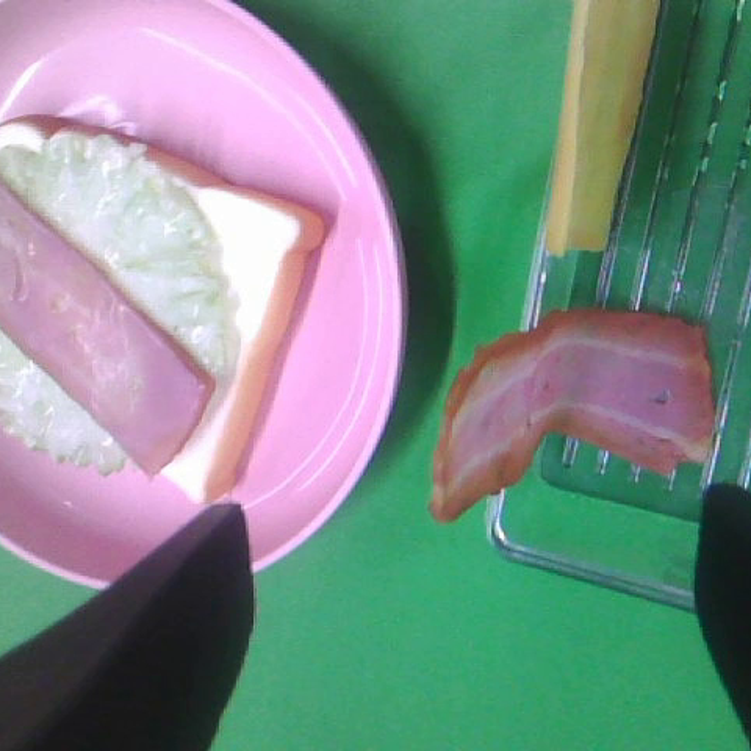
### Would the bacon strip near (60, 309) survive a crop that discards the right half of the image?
yes

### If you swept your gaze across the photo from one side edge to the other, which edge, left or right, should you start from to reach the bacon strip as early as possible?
left

